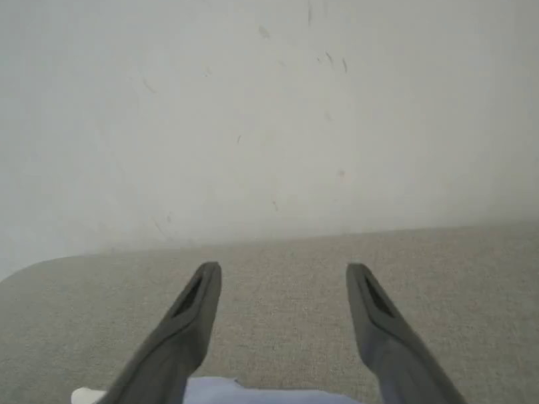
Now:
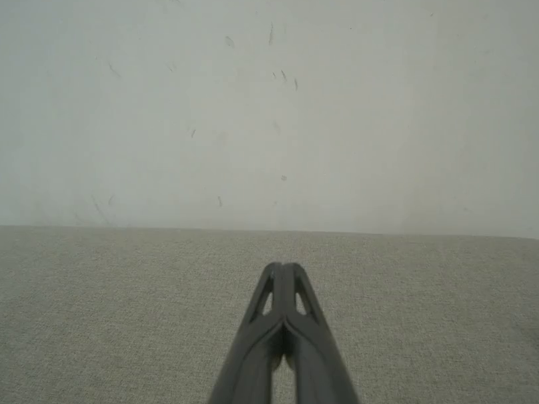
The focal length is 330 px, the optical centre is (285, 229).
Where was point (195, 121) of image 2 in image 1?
[238, 127]
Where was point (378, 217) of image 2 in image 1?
[459, 203]
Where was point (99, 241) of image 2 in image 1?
[161, 270]
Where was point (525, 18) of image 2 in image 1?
out of view
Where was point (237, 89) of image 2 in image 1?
[279, 84]
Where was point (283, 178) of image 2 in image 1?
[341, 174]
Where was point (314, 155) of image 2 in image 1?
[375, 144]
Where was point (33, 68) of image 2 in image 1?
[75, 99]
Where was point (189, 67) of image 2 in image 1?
[224, 69]
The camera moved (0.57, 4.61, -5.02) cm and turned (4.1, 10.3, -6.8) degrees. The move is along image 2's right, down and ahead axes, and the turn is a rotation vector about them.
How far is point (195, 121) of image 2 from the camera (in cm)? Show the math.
Same point in image 1: (238, 127)
Lens distortion: small
Corrected for the turn = (238, 127) rotated by (-4.1, -10.3, 6.8) degrees = (188, 140)
Parallax in y = 140 - 121 = 19 px
Pixels from centre = 140 - 229 = -89 px
Depth = (focal length * move down - pixels from centre * move ahead) / parallax = (330 * 4.61 - (-89) * (-5.02)) / 19 = (1521.3 - 446.78) / 19 = 1074.52 / 19 = 56.6 cm
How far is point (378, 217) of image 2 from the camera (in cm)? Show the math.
Same point in image 1: (459, 203)
Lens distortion: small
Corrected for the turn = (459, 203) rotated by (-4.1, -10.3, 6.8) degrees = (389, 244)
Parallax in y = 244 - 217 = 27 px
Pixels from centre = 244 - 229 = 15 px
Depth = (focal length * move down - pixels from centre * move ahead) / parallax = (330 * 4.61 - 15 * (-5.02)) / 27 = (1521.3 - (-75.3)) / 27 = 1596.6 / 27 = 59.1 cm
